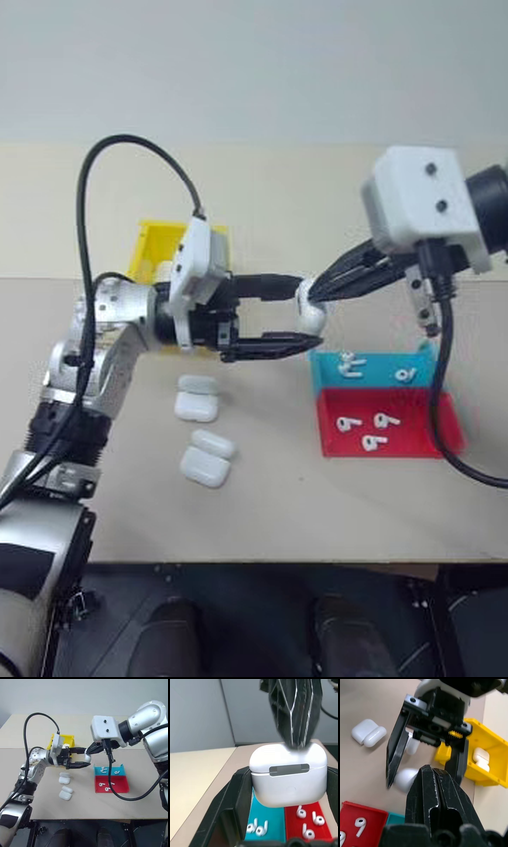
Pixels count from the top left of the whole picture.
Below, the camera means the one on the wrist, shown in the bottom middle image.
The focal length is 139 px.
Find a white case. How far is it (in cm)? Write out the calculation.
Location: (288, 780)
Endpoints: (252, 777), (326, 771)
Size in pixels = √((326 - 252)² + (777 - 771)²) = 74 px
Actual size ≈ 4.8 cm
Distance = focal length · actual size / size in pixels = 139 · 4.8 / 74 = 9.0 cm
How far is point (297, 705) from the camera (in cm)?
8.0
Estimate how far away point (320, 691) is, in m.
0.086
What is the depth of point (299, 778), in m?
0.085
